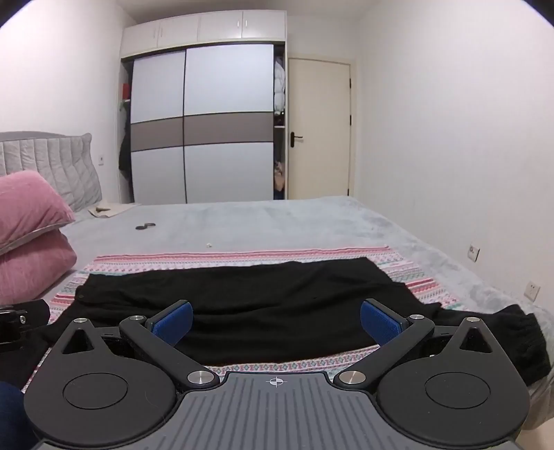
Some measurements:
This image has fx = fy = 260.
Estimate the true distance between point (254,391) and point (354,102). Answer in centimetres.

I'd say 317.9 centimetres.

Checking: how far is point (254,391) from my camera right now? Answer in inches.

Depth: 2.1 inches.

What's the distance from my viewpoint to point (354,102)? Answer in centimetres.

The depth is 263.2 centimetres.

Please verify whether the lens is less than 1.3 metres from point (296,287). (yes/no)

Yes

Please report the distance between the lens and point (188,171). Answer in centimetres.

Depth: 231.5 centimetres.

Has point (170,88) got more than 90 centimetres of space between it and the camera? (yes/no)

Yes

